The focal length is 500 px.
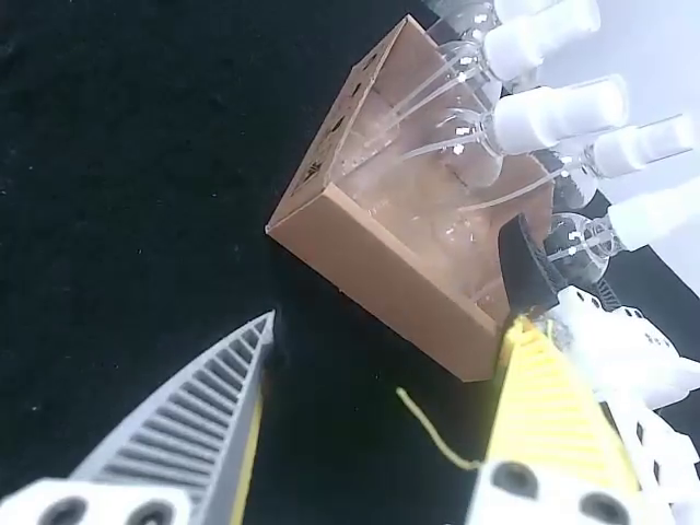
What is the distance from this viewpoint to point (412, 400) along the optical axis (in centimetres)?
26.5

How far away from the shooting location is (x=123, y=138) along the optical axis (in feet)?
0.723

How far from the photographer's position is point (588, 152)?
27.1cm

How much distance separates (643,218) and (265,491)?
0.211 metres

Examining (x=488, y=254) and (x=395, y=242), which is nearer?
(x=395, y=242)

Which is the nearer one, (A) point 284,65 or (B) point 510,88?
(B) point 510,88

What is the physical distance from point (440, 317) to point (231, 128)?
14.5 cm

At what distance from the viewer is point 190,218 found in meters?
0.226

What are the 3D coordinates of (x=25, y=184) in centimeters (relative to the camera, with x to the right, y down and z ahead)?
(-11.9, -2.7, 19.0)

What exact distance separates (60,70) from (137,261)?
9.1 cm

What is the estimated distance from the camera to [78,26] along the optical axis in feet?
0.744

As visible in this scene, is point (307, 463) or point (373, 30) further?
point (373, 30)

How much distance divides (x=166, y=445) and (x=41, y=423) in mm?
103

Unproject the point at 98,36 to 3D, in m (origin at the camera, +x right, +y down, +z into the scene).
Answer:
(-0.111, -0.102, 0.231)

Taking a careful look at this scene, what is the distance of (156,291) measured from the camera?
0.205 metres

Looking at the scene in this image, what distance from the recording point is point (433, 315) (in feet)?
0.822

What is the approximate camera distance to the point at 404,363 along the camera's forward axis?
271mm

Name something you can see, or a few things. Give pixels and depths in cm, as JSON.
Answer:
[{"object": "brown cardboard box", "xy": [372, 264], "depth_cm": 23.3}]
